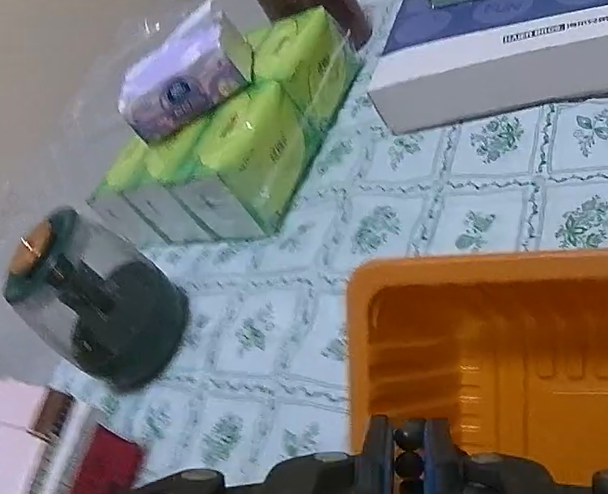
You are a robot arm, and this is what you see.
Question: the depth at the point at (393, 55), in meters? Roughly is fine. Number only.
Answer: 0.55

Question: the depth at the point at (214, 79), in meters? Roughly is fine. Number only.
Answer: 0.59

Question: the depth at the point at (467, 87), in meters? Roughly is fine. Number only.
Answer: 0.49

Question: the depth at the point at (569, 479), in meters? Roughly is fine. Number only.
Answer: 0.25

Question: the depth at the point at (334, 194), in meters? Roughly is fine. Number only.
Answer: 0.54

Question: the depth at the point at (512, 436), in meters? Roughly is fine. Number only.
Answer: 0.27

